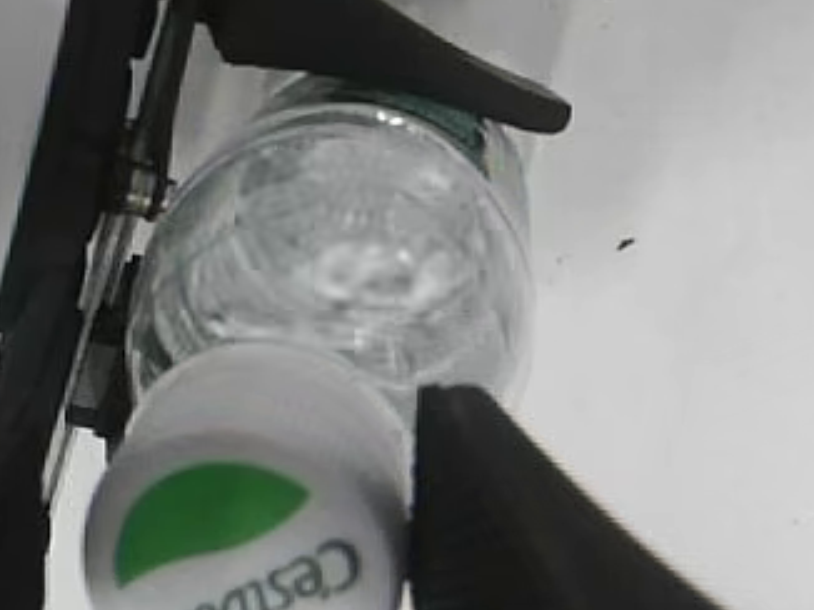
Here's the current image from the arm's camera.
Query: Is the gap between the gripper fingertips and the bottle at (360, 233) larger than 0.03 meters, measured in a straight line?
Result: yes
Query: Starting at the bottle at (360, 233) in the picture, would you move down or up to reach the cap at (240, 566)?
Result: down
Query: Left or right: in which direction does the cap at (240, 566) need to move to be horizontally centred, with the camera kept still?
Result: right
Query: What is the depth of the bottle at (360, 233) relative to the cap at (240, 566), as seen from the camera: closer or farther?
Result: farther
